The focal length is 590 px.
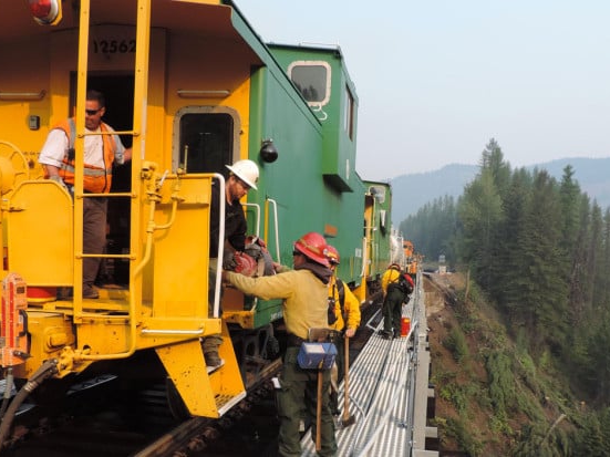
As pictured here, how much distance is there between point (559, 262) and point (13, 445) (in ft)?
218

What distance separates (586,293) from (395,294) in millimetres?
73473

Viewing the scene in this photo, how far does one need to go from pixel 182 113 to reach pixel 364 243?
8.87 m

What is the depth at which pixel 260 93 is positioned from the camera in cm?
515

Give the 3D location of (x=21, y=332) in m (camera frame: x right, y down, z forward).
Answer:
(-1.69, 0.62, 3.58)

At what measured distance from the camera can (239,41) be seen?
5045 mm

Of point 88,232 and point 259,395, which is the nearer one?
point 88,232

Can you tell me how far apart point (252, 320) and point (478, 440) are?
1112 inches

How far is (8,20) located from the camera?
474 centimetres

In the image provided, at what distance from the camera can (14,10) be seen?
4.53 metres

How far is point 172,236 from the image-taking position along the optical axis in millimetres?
4090

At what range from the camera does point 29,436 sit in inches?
215

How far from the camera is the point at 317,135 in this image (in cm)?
762

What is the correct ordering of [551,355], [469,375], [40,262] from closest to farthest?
[40,262], [469,375], [551,355]

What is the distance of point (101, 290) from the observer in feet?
14.7

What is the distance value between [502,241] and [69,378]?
7272 centimetres

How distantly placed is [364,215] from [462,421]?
19.4 m

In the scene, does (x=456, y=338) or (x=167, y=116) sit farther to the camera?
(x=456, y=338)

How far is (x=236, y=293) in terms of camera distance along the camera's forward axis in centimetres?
518

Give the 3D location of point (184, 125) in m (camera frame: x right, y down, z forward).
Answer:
(-1.09, -0.93, 5.38)

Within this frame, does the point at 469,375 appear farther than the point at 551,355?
No

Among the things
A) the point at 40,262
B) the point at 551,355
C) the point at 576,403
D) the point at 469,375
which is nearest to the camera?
the point at 40,262

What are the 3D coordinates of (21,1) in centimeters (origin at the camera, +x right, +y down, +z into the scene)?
(-205, -165, 434)
